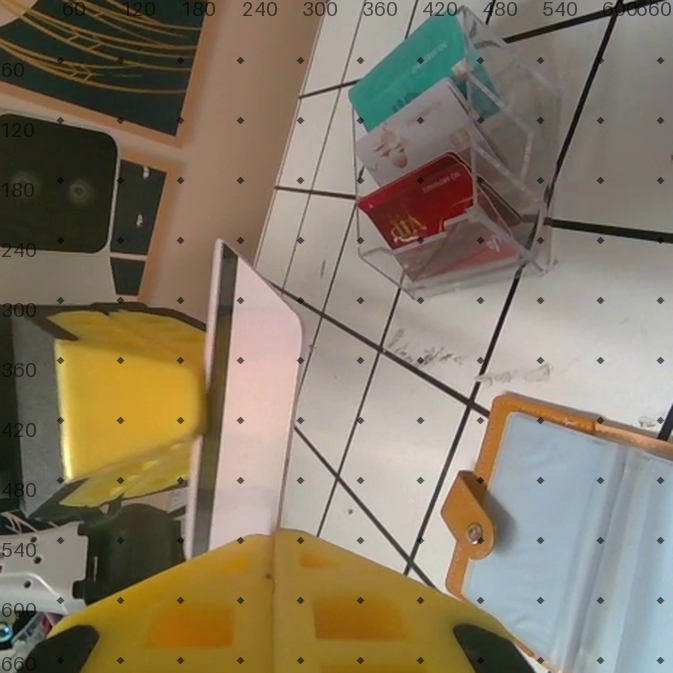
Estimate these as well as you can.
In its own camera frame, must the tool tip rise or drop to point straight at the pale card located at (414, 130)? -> Up
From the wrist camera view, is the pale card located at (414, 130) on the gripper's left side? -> No
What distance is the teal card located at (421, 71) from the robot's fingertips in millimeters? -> About 289mm
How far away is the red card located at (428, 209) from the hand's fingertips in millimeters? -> About 254mm
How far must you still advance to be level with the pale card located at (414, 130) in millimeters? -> About 259mm
